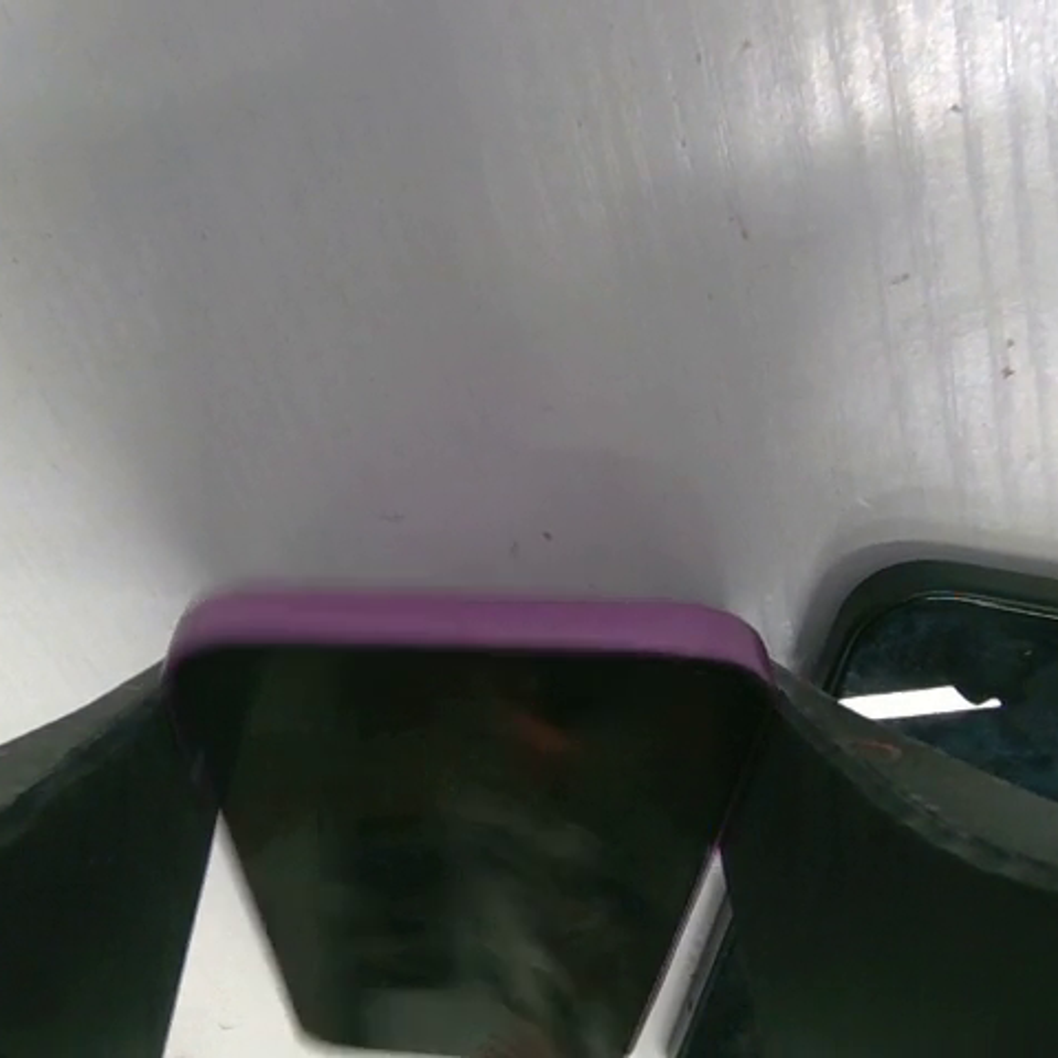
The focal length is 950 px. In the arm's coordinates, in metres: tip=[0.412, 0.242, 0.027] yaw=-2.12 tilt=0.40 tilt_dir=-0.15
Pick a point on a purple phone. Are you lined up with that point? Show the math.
Purple phone: pixel (474, 754)
Going straight down, the gripper lands at: (470, 651)
Gap right in the picture ≈ 0.003 m
Gap up in the picture ≈ -0.009 m
Picture right, in the arm's axes = (cos(yaw), sin(yaw)) = (cos(-2.12), sin(-2.12)) = (-0.522, -0.853)
Picture up, in the arm's axes = (-sin(yaw), cos(yaw)) = (0.853, -0.522)
Move = gap right · picture right + gap up · picture up = 0.003 · (-0.522, -0.853) + (-0.009) · (0.853, -0.522) = (-0.009, 0.002) m
Target = tip + move = (0.412, 0.242) + (-0.009, 0.002) = (0.403, 0.244) m
Length of the move = √((-0.009)² + 0.002²) = 0.009 m
Lined up (within 0.02 m)? 0.009 < 0.02, so yes
